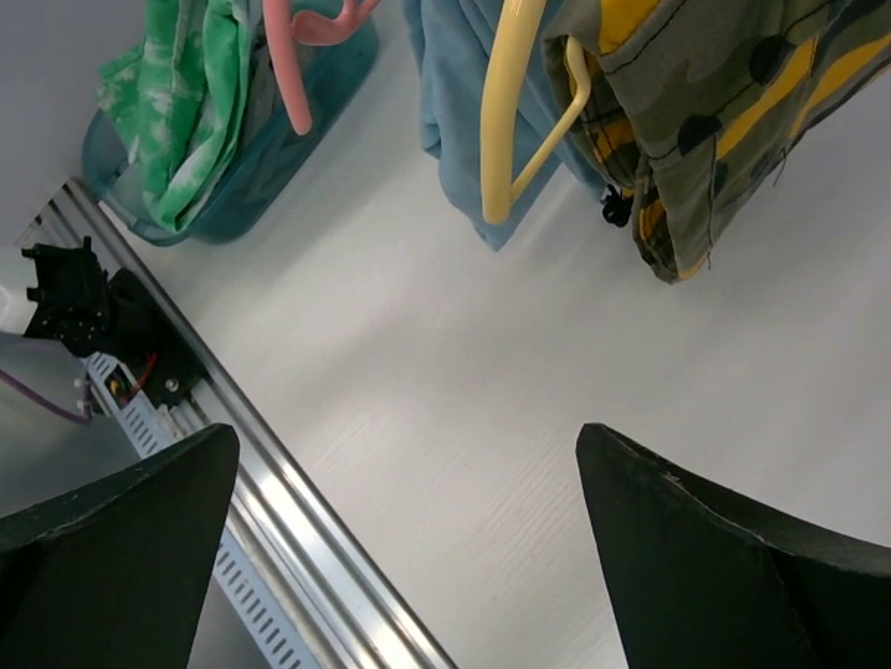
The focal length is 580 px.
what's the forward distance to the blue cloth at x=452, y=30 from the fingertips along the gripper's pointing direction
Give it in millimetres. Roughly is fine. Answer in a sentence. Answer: Moving straight along its axis, the tool tip reaches the level of the blue cloth at x=452, y=30 after 199 mm.
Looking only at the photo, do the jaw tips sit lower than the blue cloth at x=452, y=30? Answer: Yes.
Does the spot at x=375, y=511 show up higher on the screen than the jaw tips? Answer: No.
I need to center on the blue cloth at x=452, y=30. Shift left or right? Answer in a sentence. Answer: The blue cloth at x=452, y=30 is positioned to the gripper's right.
